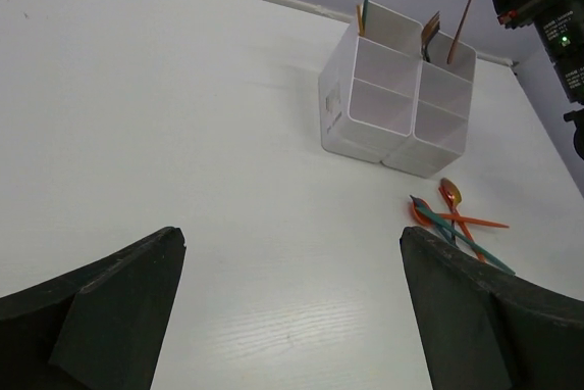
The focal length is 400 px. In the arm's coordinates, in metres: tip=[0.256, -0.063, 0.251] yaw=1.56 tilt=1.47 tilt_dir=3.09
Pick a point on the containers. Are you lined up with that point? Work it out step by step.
Containers: at (337, 113)
Where the gripper would land, going straight down: (179, 351)
Offset right in the image ~ 0.138 m
Offset up in the image ~ 0.282 m
Image right, in the arm's axes = (cos(yaw), sin(yaw)) = (cos(1.56), sin(1.56)) = (0.011, 1.000)
Image up, in the arm's axes = (-sin(yaw), cos(yaw)) = (-1.000, 0.011)
Move = offset right * image right + offset up * image up = 0.138 * (0.011, 1.000) + 0.282 * (-1.000, 0.011) = (-0.280, 0.141) m
Target = tip + move = (0.256, -0.063) + (-0.280, 0.141) = (-0.024, 0.078) m
Distance to move = sqrt((-0.280)**2 + 0.141**2) = 0.313 m
Lined up (within 0.02 m)? 0.313 >= 0.02, so no
